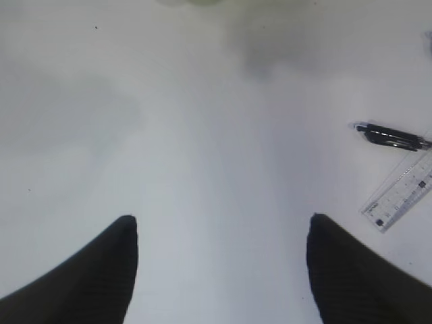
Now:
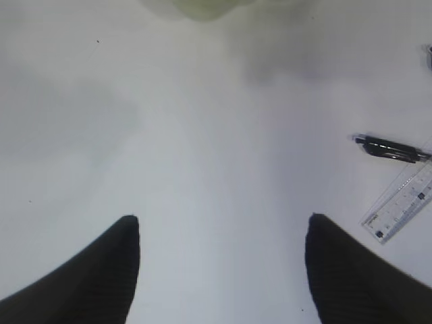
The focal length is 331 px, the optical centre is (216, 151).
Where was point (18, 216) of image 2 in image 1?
[17, 203]
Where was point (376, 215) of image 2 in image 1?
[376, 203]
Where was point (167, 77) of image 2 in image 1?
[166, 64]
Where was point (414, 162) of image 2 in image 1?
[415, 150]
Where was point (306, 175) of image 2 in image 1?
[306, 163]
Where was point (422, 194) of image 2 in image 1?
[423, 183]
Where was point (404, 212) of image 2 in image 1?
[405, 200]
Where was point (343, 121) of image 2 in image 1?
[344, 109]
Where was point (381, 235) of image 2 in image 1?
[381, 224]
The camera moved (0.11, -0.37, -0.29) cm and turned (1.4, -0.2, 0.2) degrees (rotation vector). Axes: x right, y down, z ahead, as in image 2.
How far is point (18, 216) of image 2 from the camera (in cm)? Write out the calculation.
In image 1: (17, 203)
Lens distortion: small
Corrected for the turn = (17, 203) rotated by (-1.4, 0.2, -0.2) degrees = (18, 212)
Shift in y = 212 - 216 = -4 px, too small to triangulate
Depth by eye ≈ 30.8 cm
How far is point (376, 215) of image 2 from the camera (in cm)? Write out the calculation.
In image 1: (376, 203)
Lens distortion: small
Corrected for the turn = (376, 203) rotated by (-1.4, 0.2, -0.2) degrees = (378, 211)
Shift in y = 211 - 215 = -4 px, too small to triangulate
Depth by eye ≈ 30.6 cm
